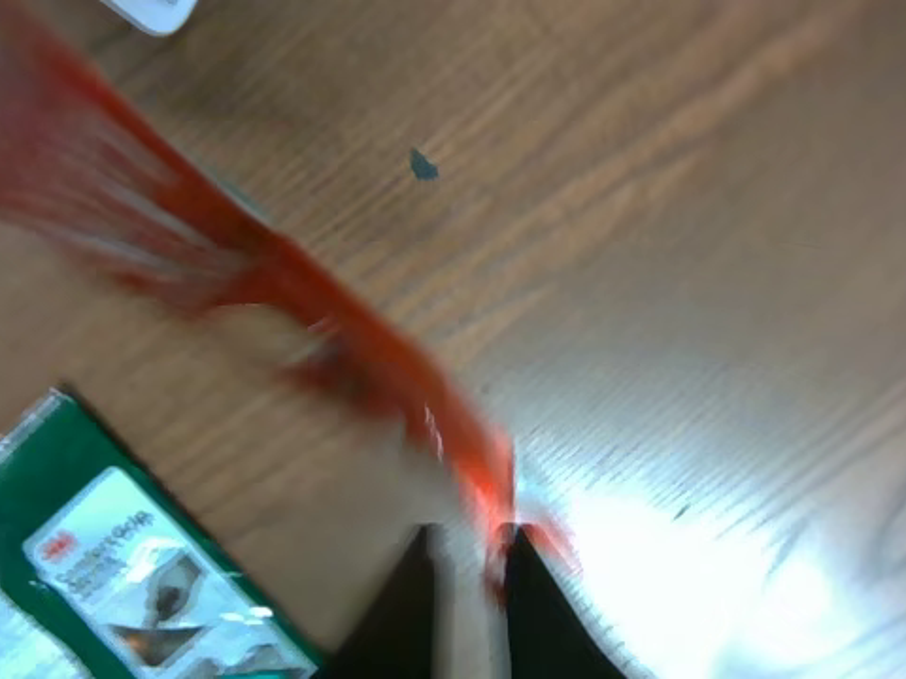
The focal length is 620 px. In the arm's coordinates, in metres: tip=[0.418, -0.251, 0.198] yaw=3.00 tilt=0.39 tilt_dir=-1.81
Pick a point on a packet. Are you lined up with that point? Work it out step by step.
Packet: at (53, 578)
Spot straight below the gripper: (442, 380)
Gap right in the image: about -0.184 m
Gap up in the image: about -0.095 m
Image right, in the arm's axes = (cos(yaw), sin(yaw)) = (cos(3.00), sin(3.00)) = (-0.990, 0.141)
Image up, in the arm's axes = (-sin(yaw), cos(yaw)) = (-0.141, -0.990)
Move = gap right * image right + gap up * image up = -0.184 * (-0.990, 0.141) + (-0.095) * (-0.141, -0.990) = (0.196, 0.068) m
Target = tip + move = (0.418, -0.251) + (0.196, 0.068) = (0.614, -0.183) m
Distance to move = sqrt(0.196^2 + 0.068^2) = 0.207 m
Lined up (within 0.02 m)? 0.207 >= 0.02, so no
